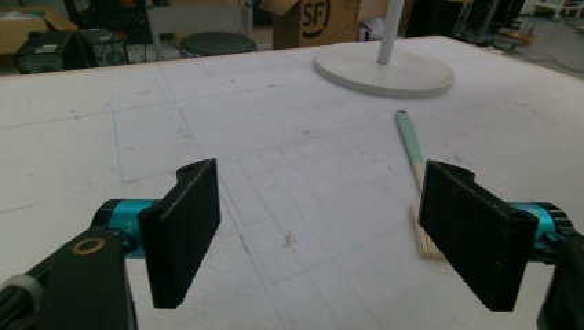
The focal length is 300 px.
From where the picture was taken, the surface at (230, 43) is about 1.24m away.
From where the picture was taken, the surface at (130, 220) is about 0.08m away.
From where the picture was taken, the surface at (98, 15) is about 2.35m away.
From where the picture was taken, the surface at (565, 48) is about 3.02m away.
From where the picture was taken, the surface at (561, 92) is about 0.44m away.
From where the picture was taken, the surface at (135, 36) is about 2.41m away.
